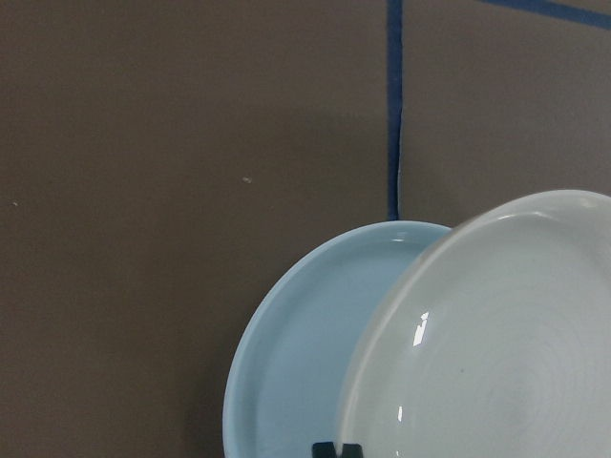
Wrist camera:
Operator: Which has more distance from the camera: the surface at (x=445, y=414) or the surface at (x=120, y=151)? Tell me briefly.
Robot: The surface at (x=120, y=151) is the more distant one.
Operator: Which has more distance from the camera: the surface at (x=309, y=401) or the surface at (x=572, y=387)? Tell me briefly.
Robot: The surface at (x=309, y=401) is the more distant one.
